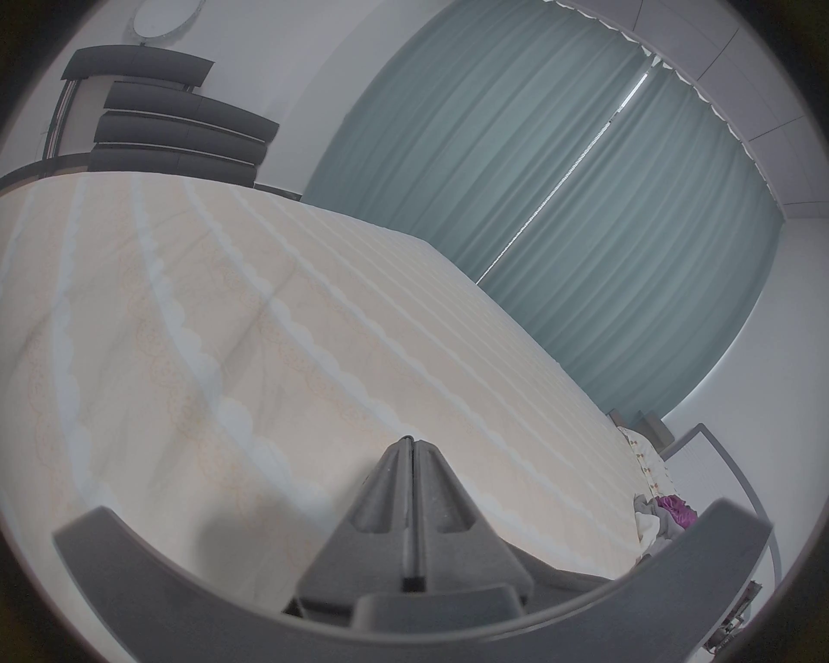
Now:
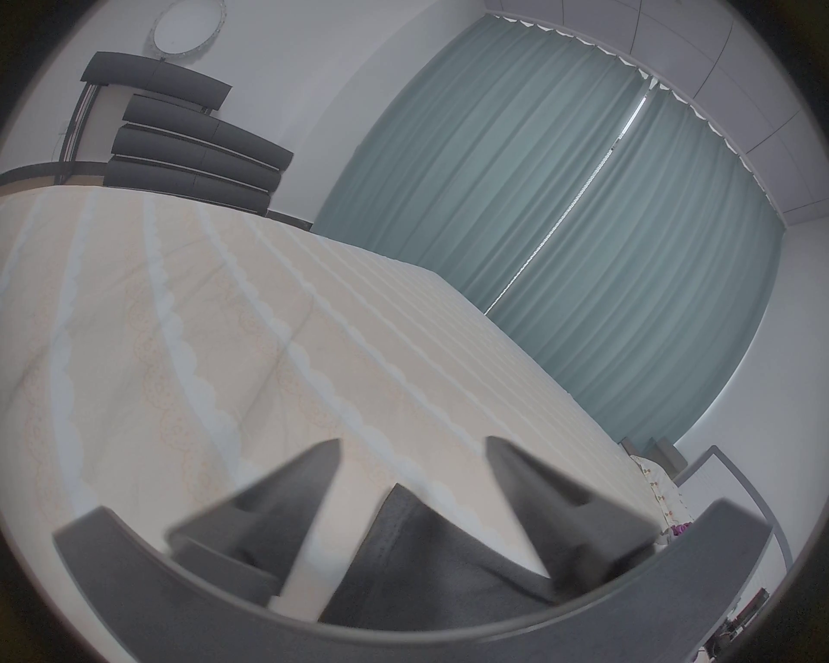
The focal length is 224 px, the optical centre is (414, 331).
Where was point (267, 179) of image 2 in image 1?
[253, 152]
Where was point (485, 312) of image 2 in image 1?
[476, 281]
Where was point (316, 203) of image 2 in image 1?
[304, 175]
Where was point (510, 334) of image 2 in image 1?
[501, 303]
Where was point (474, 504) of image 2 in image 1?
[447, 450]
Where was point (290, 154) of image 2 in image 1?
[276, 125]
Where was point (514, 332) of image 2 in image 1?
[505, 300]
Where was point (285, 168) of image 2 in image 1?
[271, 140]
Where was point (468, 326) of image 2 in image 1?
[456, 292]
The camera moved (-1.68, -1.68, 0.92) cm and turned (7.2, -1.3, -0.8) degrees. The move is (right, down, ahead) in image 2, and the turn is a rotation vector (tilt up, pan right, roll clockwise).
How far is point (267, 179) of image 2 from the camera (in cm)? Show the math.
Match in image 1: (253, 152)
Lens distortion: too large to triangulate
Depth ≈ 121.3 cm
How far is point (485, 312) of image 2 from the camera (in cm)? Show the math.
Match in image 1: (476, 281)
Lens distortion: small
Without the rotation = (476, 281) rotated by (-7.2, 1.3, 0.8) degrees = (481, 311)
Shift in x = 481 − 485 = -4 px, too small to triangulate
Depth ≈ 134.2 cm
